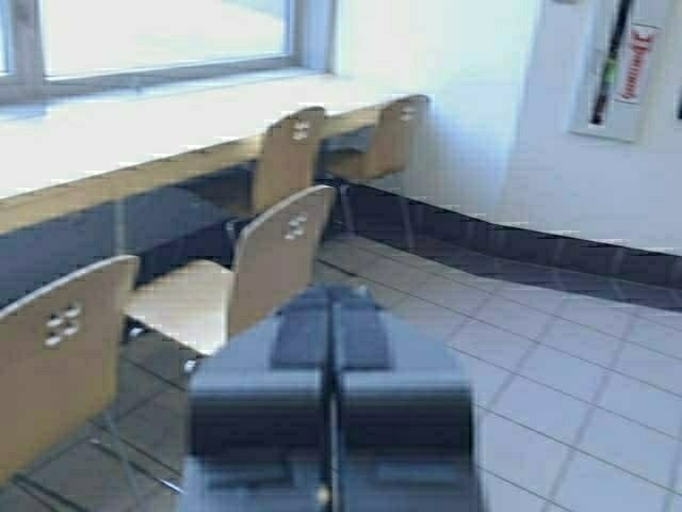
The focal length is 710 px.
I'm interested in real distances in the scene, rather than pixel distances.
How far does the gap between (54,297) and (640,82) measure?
2.46m

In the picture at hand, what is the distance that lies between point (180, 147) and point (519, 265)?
166.0 centimetres

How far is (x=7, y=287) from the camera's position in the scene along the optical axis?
2169 mm

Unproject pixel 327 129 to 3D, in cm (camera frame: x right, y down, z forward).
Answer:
(-5.6, -53.8, 262.0)

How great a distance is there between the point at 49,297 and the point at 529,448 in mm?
1426

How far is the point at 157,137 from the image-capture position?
6.966ft

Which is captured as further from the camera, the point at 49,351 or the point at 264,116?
the point at 264,116

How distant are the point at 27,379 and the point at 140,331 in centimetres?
112.0

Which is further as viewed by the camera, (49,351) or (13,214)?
(13,214)

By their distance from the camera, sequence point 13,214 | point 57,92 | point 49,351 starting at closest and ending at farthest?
point 49,351 < point 13,214 < point 57,92

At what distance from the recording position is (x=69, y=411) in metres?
1.26

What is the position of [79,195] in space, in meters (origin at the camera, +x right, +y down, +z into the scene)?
(-0.654, -0.197, 1.758)

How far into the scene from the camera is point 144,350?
89.77 inches

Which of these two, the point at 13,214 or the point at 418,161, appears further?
the point at 418,161

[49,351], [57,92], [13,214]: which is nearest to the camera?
[49,351]

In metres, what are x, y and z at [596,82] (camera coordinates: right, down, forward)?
(1.003, -0.762, 2.803)

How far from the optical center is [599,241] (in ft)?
9.92

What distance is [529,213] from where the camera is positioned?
304.7cm

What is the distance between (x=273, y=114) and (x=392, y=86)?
83.0 cm

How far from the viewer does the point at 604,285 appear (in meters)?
3.00

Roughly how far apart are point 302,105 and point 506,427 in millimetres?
1395

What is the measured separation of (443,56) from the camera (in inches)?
117.51

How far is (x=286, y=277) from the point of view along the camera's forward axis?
67.26 inches
